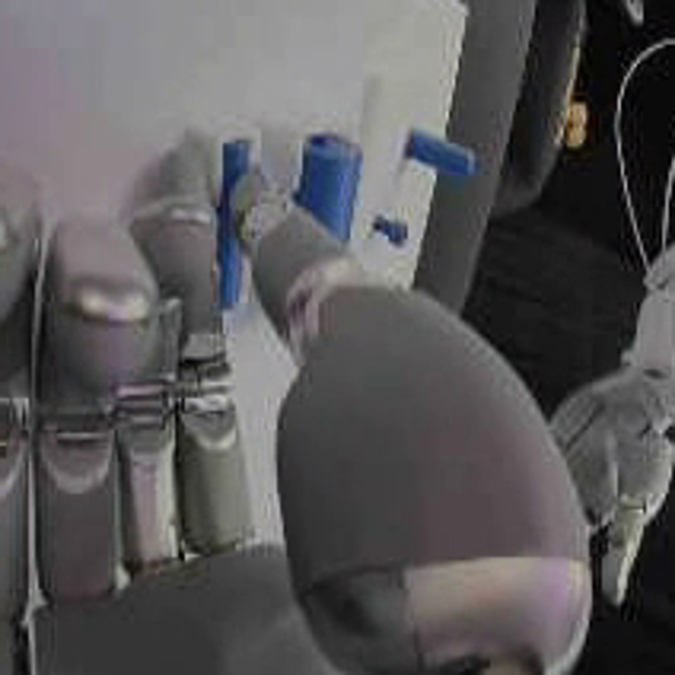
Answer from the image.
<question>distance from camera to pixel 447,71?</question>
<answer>30 cm</answer>
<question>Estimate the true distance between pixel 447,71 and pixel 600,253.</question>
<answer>270 cm</answer>
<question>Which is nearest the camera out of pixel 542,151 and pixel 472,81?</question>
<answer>Pixel 472,81</answer>
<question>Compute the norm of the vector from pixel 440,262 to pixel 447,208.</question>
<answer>7 cm</answer>
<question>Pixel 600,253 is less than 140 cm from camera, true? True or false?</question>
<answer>False</answer>
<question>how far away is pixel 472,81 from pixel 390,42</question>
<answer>20 cm</answer>
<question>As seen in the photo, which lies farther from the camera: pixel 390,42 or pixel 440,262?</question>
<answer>Pixel 440,262</answer>
